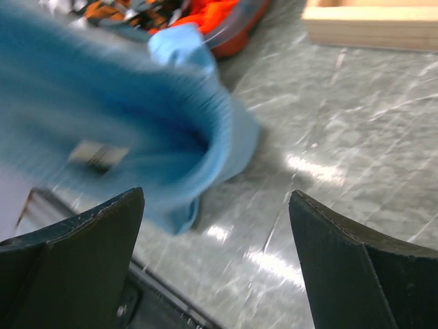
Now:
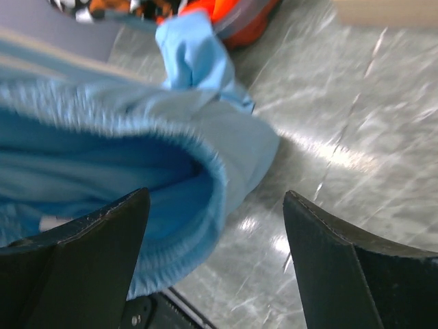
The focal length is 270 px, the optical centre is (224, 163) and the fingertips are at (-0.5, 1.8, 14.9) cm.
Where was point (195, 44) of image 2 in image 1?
[187, 51]
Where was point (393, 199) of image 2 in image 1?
[353, 185]
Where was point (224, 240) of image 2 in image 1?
[210, 229]
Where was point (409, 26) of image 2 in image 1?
[364, 46]
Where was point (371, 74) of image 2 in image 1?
[335, 83]
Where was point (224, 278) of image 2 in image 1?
[209, 264]
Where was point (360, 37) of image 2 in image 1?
[326, 53]
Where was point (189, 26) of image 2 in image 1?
[181, 36]
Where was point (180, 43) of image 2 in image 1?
[173, 50]
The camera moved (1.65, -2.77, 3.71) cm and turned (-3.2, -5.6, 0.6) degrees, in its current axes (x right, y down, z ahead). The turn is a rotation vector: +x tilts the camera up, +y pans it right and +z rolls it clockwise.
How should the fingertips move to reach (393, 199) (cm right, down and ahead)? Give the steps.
Match in image 1: (353, 185)
Lens distortion: small
Corrected for the turn = (353, 185) rotated by (3.2, 5.6, -0.6) degrees = (387, 169)
Parallax in y = 169 - 199 = -30 px
Pixels from centre = 169 - 163 = 6 px
Depth = (focal length * move down - pixels from centre * move ahead) / parallax = (270 * (-2.77) - 6 * 3.71) / (-30) = (-747.9 - 22.26) / (-30) = -770.16 / (-30) = 25.7 cm
Right of the camera ≈ 16.3 cm
Down from the camera ≈ 3.5 cm
Offset = (right, down, depth) - fingertips = (16.3, 3.5, 25.7) - (-0.5, 1.8, 14.9) = (16.8, 1.7, 10.8) cm
Is that point where the fingertips would close? no
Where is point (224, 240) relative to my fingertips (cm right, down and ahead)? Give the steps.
Match in image 1: (210, 229)
Lens distortion: small
Corrected for the turn = (210, 229) rotated by (3.2, 5.6, -0.6) degrees = (237, 213)
Parallax in y = 213 - 240 = -27 px
Pixels from centre = 213 - 163 = 50 px
Depth = (focal length * move down - pixels from centre * move ahead) / parallax = (270 * (-2.77) - 50 * 3.71) / (-27) = (-747.9 - 185.5) / (-27) = -933.4 / (-27) = 34.6 cm
Right of the camera ≈ 0.1 cm
Down from the camera ≈ 10.0 cm
Offset = (right, down, depth) - fingertips = (0.1, 10.0, 34.6) - (-0.5, 1.8, 14.9) = (0.6, 8.2, 19.7) cm
Is that point where the fingertips would close? no
